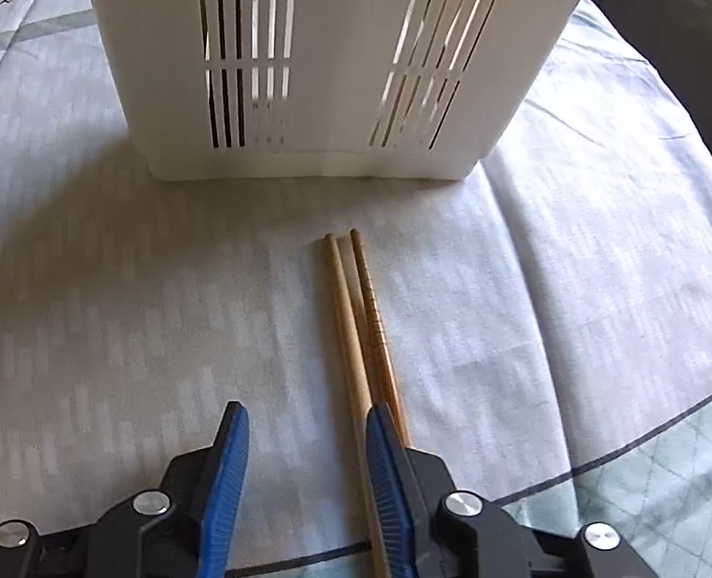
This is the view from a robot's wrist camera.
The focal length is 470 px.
| point x=264, y=161 camera range | 0.160 meters |
| nearer the camera, point x=214, y=174 or point x=99, y=376 | point x=99, y=376 |
| measured depth of point x=703, y=295 | 0.193 meters |
| point x=63, y=364 observed depth | 0.128 meters |
| point x=0, y=117 vs point x=535, y=494 closest | point x=535, y=494 |
